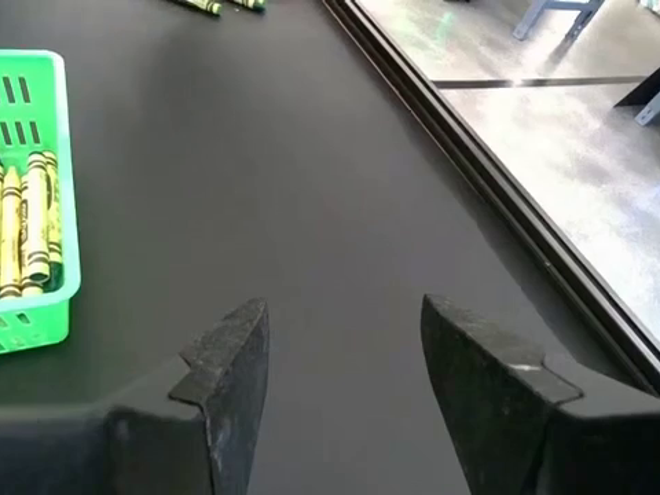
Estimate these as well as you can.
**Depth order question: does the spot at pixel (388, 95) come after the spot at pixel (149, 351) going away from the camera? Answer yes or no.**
Yes

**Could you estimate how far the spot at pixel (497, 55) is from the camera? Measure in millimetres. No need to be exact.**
Relative to the camera, the spot at pixel (497, 55) sits at a depth of 2592 mm.

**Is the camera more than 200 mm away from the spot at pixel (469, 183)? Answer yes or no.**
Yes

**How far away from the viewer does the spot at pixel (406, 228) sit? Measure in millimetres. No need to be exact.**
The camera depth at the spot at pixel (406, 228) is 298 mm.

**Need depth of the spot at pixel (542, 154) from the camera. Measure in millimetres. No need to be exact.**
The spot at pixel (542, 154) lies at roughly 2060 mm from the camera.

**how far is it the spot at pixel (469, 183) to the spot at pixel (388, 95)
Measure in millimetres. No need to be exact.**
The distance separating the spot at pixel (469, 183) and the spot at pixel (388, 95) is roughly 112 mm.

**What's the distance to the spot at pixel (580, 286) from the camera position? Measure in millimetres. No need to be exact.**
In this image, the depth of the spot at pixel (580, 286) is roughly 288 mm.

